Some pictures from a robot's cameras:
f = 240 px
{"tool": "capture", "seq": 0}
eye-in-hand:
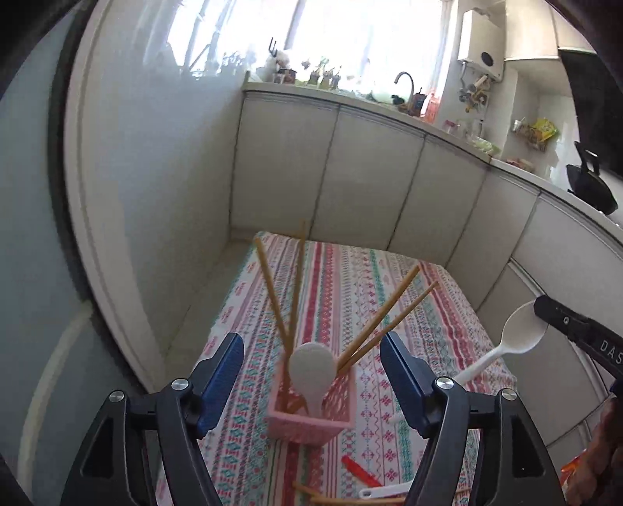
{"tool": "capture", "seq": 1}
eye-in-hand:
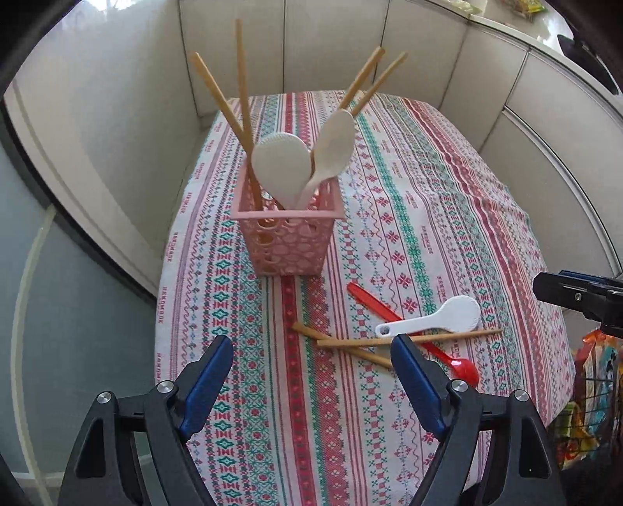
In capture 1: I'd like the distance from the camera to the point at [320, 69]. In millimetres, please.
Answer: Roughly 749 millimetres.
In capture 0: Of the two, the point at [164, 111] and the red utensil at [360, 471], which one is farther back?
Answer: The point at [164, 111].
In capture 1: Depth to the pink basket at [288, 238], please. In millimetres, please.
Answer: Roughly 184 millimetres.
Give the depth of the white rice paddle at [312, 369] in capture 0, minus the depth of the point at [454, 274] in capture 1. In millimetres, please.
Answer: -50 millimetres.
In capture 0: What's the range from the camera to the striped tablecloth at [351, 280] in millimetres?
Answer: Roughly 547 millimetres.
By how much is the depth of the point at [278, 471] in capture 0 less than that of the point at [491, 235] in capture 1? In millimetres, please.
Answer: 100 millimetres.
